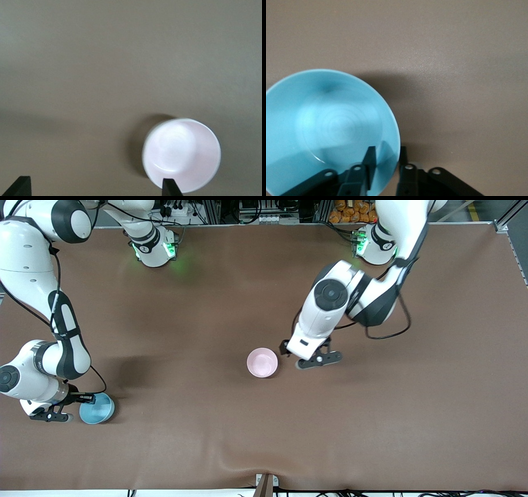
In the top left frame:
fingertips → the pink bowl near [181, 154]: 0.252 meters
